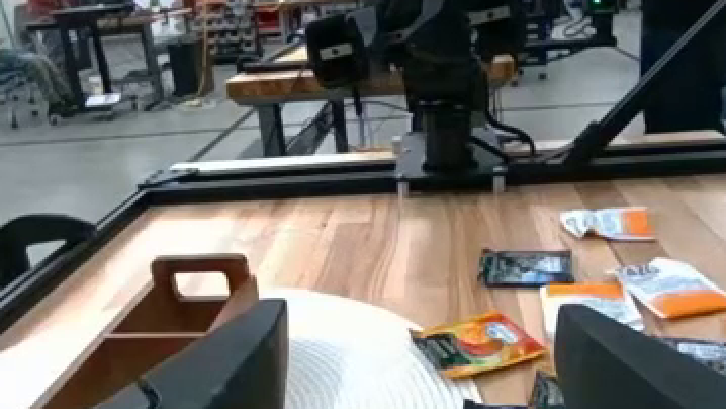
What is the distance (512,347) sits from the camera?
17.40 inches

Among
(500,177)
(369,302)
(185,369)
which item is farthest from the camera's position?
(500,177)

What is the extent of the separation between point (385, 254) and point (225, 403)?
55.9 cm

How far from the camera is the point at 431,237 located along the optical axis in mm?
655

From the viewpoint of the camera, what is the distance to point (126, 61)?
489.7cm

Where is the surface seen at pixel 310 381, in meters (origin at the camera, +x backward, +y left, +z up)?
(-0.402, 0.032, -0.109)

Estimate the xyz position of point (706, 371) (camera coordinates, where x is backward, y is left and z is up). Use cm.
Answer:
(-7.8, -4.2, -2.0)

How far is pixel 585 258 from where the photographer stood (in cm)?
58.0

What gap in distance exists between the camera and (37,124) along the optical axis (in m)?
4.724

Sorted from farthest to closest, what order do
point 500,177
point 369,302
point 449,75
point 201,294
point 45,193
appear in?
1. point 45,193
2. point 500,177
3. point 449,75
4. point 369,302
5. point 201,294

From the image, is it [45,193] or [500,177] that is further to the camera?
[45,193]

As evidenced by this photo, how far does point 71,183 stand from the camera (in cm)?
340.7

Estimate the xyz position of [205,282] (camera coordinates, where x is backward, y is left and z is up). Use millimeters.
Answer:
(-545, 130, -65)

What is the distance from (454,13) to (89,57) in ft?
15.919

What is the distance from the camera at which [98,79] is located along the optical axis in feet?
16.013

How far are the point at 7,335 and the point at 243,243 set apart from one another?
234 millimetres

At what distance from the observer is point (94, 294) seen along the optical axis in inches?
24.06

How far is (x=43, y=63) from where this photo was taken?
15.158 feet

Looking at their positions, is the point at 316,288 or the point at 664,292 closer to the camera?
the point at 664,292

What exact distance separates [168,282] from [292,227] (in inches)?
9.83

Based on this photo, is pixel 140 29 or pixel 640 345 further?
pixel 140 29

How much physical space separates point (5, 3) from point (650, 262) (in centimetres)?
498.0

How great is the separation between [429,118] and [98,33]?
4487mm
